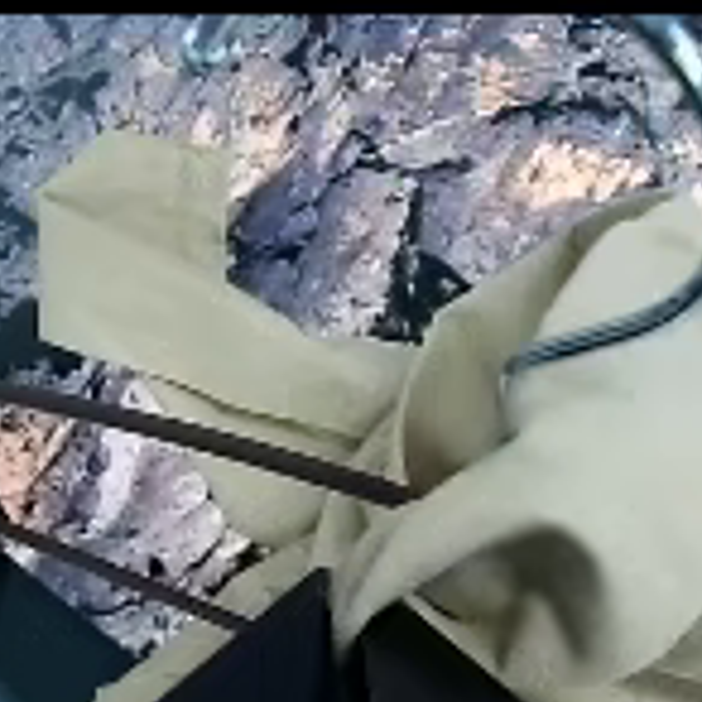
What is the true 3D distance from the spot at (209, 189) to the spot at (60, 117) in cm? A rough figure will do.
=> 8 centimeters
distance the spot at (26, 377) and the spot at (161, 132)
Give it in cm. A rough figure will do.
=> 13 centimeters
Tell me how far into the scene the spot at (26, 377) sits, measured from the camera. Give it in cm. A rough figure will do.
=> 49 centimeters
